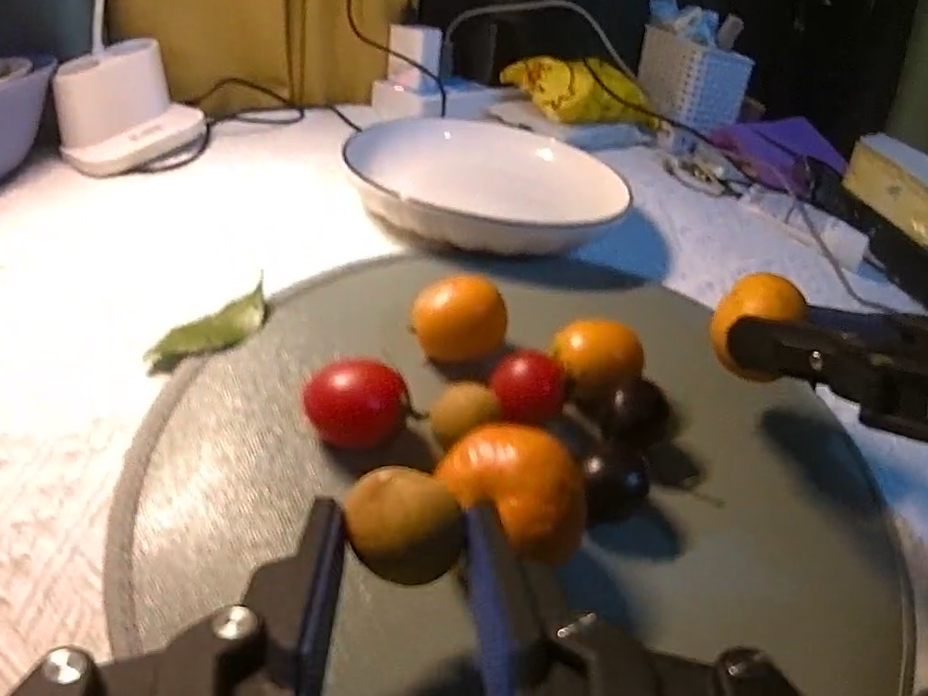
Taking the green leaf as the fixed target, in which direction, right or left, must the white bowl near (x=457, y=183) travel within the frame? left
The desk lamp is the target. Does the green leaf need to go farther from the camera or closer to it to reach it? Answer with one word. farther
Assuming the desk lamp stays put, should the green fruit near (x=406, y=525) be carried down or up in the picture to reach it? up
Given a maximum jaw aperture of 0.04 m, is the green fruit near (x=406, y=525) narrow enough to be grasped between the jaws? Yes or no? Yes.
Pretend the robot grabs the green leaf and brings it to the green fruit near (x=406, y=525). Does the gripper carry it left or right in the frame? right
